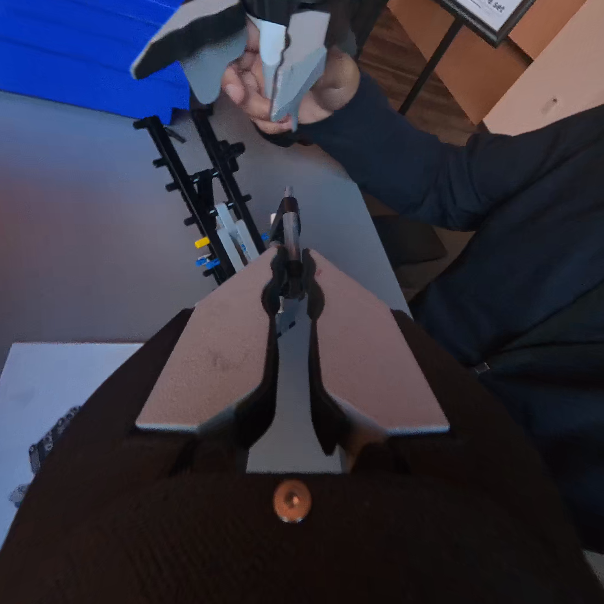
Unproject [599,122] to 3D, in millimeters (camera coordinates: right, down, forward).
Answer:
(292, -178, 306)

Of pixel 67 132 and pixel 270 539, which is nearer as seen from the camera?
pixel 270 539

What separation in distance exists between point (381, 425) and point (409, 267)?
55.9cm

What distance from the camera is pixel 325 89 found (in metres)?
0.27

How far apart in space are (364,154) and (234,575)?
40.8 cm

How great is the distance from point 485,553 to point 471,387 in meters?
0.03

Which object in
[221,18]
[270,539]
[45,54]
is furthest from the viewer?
[45,54]

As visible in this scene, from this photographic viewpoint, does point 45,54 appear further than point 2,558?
Yes

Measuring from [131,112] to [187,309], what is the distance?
0.35m

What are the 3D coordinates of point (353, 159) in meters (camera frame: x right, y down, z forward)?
(0.064, -0.180, 0.386)

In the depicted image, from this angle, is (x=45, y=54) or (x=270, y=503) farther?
(x=45, y=54)

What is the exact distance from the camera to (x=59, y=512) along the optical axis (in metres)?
0.05

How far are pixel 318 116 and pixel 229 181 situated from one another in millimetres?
152

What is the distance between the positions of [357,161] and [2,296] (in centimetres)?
37.0

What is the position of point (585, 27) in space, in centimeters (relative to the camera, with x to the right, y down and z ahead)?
(189.1, -183.8, 202.3)

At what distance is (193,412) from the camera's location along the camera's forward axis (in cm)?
6.8

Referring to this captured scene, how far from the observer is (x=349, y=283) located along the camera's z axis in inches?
4.18

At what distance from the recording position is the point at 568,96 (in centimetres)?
215.5

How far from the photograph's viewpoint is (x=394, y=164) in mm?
392

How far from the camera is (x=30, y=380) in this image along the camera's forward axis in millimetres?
199

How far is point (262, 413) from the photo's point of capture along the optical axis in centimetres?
7.4

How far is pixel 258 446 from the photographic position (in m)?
0.23

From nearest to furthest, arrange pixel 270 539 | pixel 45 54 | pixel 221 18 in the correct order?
pixel 270 539
pixel 221 18
pixel 45 54
